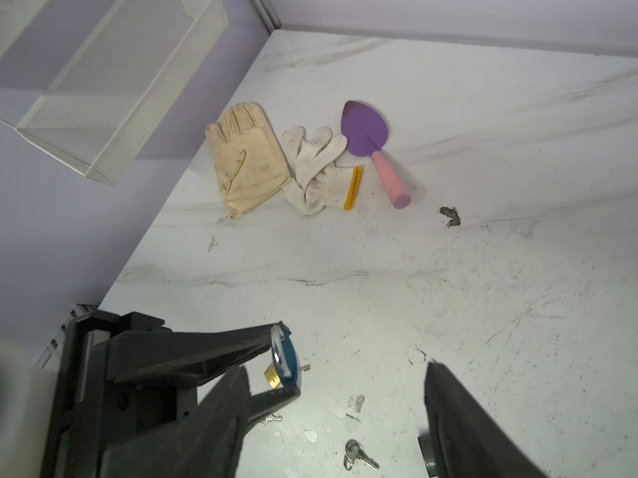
Q1. Quick check: the silver key at (353, 449) or the purple trowel, which is closer to the claw?
A: the silver key
B: the purple trowel
A1. A

